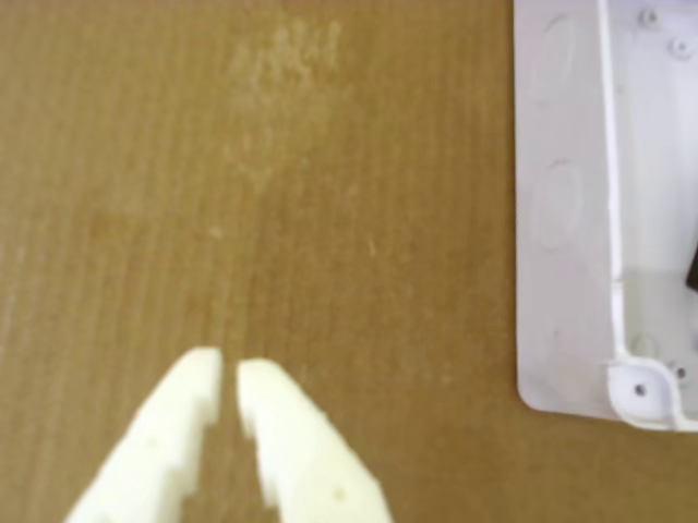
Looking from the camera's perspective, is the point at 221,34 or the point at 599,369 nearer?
the point at 599,369

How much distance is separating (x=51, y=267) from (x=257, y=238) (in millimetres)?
44

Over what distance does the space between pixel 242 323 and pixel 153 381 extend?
0.073 feet

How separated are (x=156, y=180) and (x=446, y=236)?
2.61 inches

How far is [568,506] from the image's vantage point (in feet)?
0.653

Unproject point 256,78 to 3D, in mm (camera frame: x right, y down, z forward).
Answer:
(-22, -40, 219)

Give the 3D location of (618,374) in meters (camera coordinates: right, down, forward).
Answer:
(0.045, 0.021, 0.157)

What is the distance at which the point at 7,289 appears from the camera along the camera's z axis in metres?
0.197

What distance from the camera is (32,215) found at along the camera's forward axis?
202 mm

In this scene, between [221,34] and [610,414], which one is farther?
[221,34]

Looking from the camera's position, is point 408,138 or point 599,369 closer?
point 599,369

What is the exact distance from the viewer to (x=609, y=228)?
0.517 ft

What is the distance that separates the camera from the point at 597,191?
16.6 cm

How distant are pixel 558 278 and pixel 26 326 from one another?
0.109 metres

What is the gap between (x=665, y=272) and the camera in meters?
0.218

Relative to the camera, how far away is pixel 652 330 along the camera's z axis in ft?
0.697

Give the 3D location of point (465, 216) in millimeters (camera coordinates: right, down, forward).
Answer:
(27, -8, 217)

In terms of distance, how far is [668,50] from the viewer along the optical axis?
9.38 inches

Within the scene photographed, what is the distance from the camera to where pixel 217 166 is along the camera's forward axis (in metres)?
0.211

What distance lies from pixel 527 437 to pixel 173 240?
0.288ft

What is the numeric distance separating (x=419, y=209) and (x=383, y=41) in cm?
4.4
